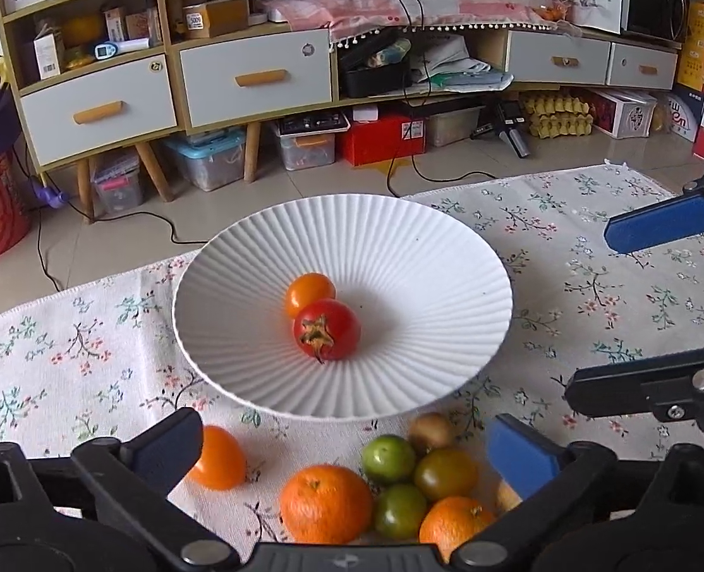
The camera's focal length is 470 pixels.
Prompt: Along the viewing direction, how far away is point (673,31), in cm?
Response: roughly 129.7 centimetres

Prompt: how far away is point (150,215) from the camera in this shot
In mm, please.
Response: roughly 1085 millimetres

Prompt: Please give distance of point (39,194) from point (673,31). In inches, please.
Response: roughly 86.5 inches

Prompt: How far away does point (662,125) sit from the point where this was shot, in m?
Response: roughly 1.581 metres

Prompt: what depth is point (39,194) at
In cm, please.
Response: roughly 101.7 centimetres

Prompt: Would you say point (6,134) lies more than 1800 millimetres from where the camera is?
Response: no

